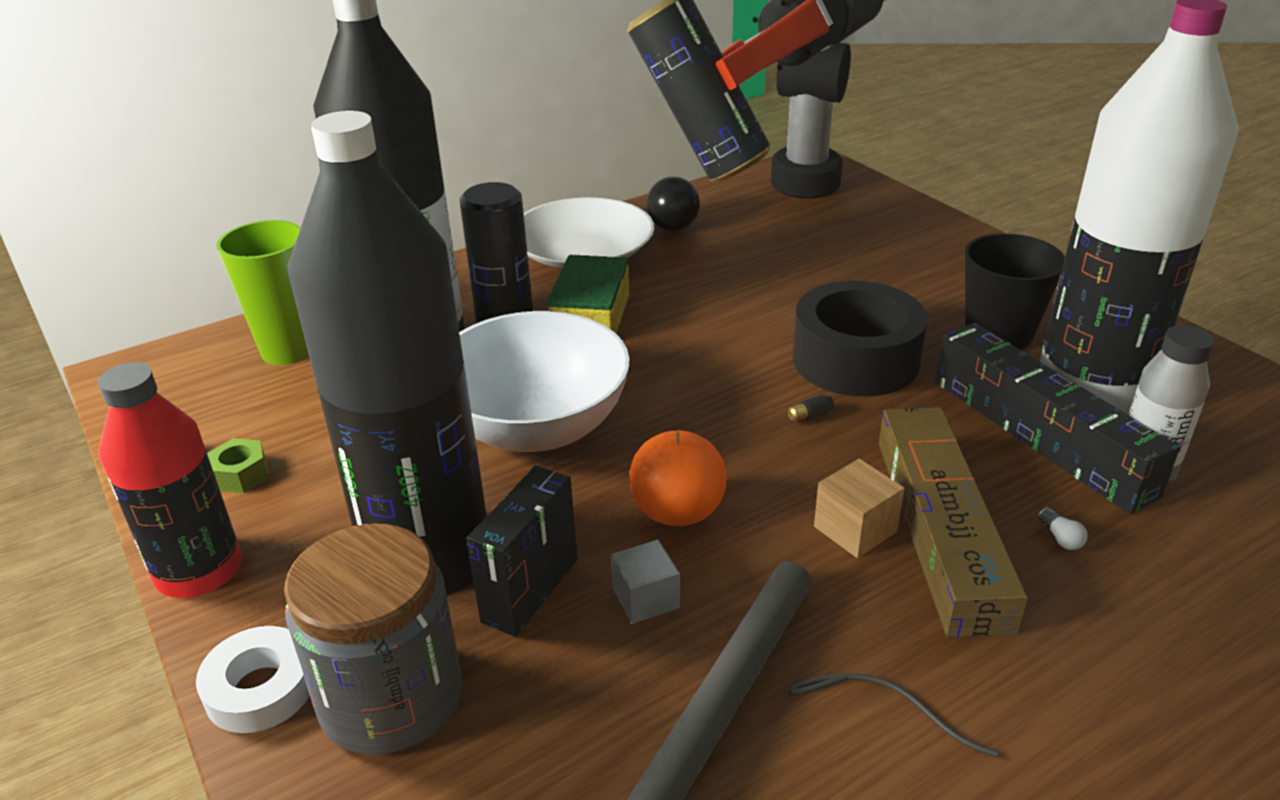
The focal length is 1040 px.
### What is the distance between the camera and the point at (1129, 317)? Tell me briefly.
It's 760 millimetres away.

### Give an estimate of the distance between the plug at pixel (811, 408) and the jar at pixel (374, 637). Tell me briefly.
Best guess: 414 millimetres.

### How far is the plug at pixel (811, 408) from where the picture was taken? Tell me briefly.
Estimated at 826 millimetres.

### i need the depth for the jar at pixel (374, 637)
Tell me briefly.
Depth: 537 millimetres.

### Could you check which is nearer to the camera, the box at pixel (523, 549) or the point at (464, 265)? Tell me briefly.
That would be the box at pixel (523, 549).

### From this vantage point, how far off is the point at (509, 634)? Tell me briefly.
The point at (509, 634) sits about 660 millimetres away.

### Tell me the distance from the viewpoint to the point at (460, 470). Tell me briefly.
648 millimetres from the camera.

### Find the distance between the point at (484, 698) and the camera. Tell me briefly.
It's roughly 622 millimetres from the lens.

